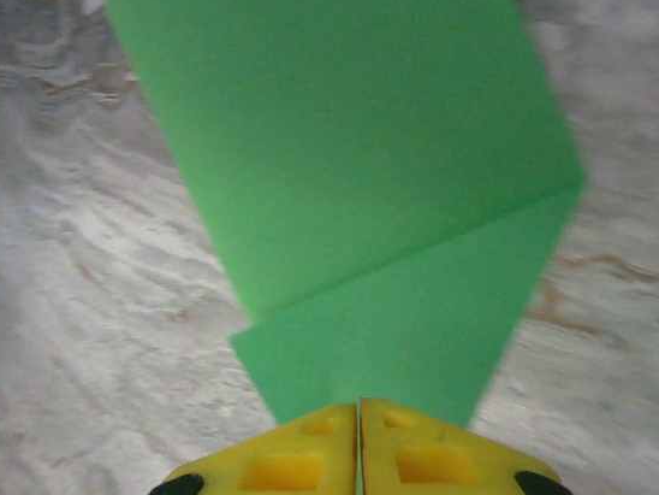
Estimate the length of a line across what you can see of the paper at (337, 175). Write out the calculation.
True span ≈ 10.3 cm
Endpoints: (207, 225), (551, 94)
Span in pixels = sqrt((551 - 207)^2 + (225 - 94)^2) = 368 px
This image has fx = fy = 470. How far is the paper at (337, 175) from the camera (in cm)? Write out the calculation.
Distance = focal length * true span / span in pixels = 470 * 10.3 / 368 = 13.2 cm
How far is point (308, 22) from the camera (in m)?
0.12
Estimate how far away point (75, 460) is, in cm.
22.9
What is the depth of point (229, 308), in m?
0.16
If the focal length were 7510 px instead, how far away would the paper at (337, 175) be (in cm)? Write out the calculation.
Distance = focal length * true span / span in pixels = 7510 * 10.3 / 368 = 210.2 cm
